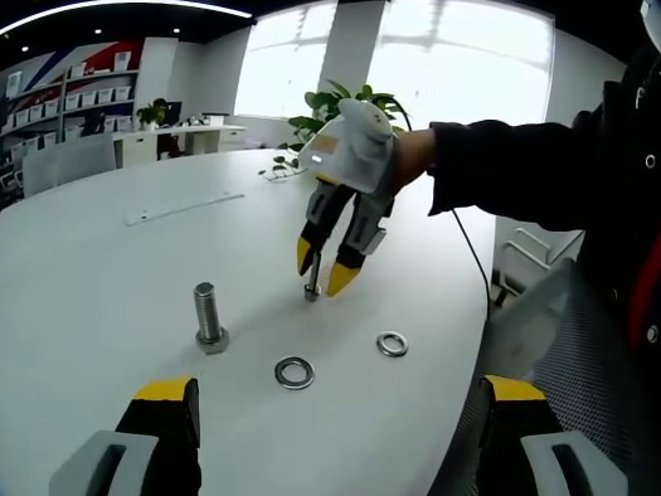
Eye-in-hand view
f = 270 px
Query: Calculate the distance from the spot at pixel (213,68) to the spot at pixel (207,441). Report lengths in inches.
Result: 212.3
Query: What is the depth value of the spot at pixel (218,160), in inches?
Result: 38.2
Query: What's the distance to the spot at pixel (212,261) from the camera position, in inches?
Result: 13.9
